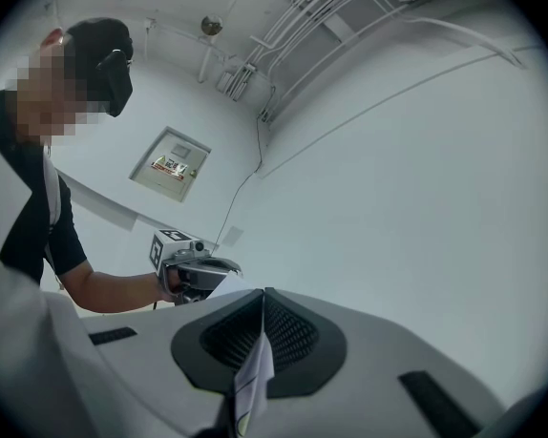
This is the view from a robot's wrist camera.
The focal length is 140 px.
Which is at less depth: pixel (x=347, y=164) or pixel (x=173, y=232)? Comparing how far pixel (x=347, y=164) and pixel (x=173, y=232) are from the camera, the nearer is pixel (x=173, y=232).
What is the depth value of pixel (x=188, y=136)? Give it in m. The distance between the lens and pixel (x=188, y=136) is 1.074 metres.
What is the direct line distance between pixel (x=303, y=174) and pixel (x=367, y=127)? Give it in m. The distance from pixel (x=303, y=174) to pixel (x=367, y=127) is 0.390 metres.
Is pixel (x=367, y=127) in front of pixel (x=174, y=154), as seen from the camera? Yes.
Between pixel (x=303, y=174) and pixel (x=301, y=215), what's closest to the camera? Looking at pixel (x=303, y=174) and pixel (x=301, y=215), what sits nearer the lens is pixel (x=301, y=215).
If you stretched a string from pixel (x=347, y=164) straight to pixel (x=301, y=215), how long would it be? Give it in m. As the crow flies, pixel (x=347, y=164) to pixel (x=301, y=215) is 0.292 metres.
